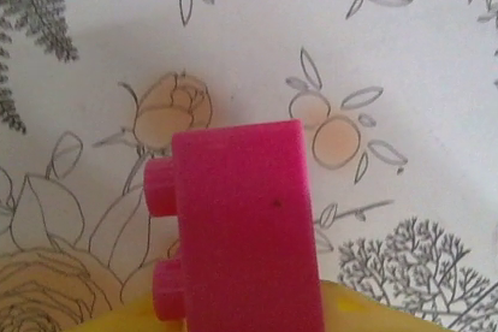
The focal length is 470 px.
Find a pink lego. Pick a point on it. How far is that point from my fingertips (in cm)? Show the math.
Where the fingertips would meet: pixel (252, 309), depth ≈ 9.4 cm
Pink lego: pixel (241, 280), depth ≈ 6.6 cm
Ahead = object depth − fingertip depth = 6.6 − 9.4 = -2.8 cm
Right of the fingertips ≈ -0.2 cm
Down from the fingertips ≈ -1.4 cm
Distance = √(ahead² + right² + down²) = √((-2.8)² + (-0.2)² + (-1.4)²) = 3.1 cm
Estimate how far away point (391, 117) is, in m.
0.115
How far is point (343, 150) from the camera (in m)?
0.112
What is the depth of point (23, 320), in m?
0.100
